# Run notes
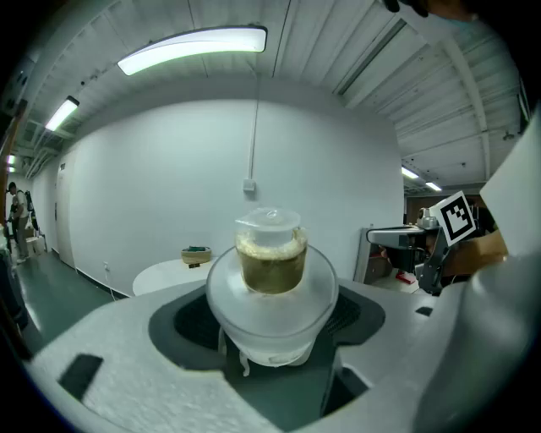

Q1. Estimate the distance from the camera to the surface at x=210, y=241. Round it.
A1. 98cm

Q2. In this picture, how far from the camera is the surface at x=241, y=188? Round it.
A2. 100cm

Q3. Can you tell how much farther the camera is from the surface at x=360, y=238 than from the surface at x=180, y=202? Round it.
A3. 25cm

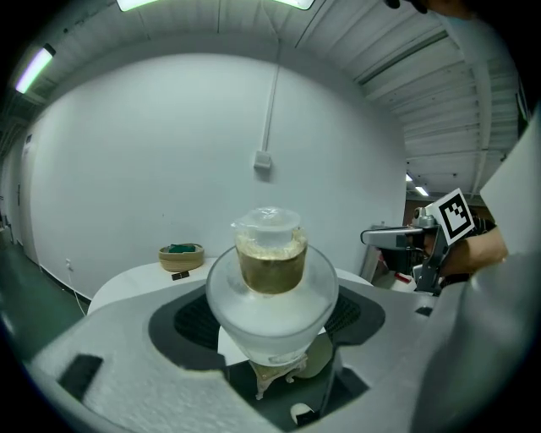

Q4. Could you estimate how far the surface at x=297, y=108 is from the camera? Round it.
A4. 73cm

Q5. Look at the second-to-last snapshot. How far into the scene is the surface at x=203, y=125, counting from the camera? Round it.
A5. 92cm

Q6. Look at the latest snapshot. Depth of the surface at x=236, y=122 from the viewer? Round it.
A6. 63cm

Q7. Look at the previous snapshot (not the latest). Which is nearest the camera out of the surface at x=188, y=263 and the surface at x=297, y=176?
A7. the surface at x=188, y=263

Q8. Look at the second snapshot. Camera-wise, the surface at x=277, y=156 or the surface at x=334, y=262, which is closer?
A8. the surface at x=277, y=156

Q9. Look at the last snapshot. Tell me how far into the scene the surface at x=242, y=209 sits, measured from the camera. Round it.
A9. 71cm

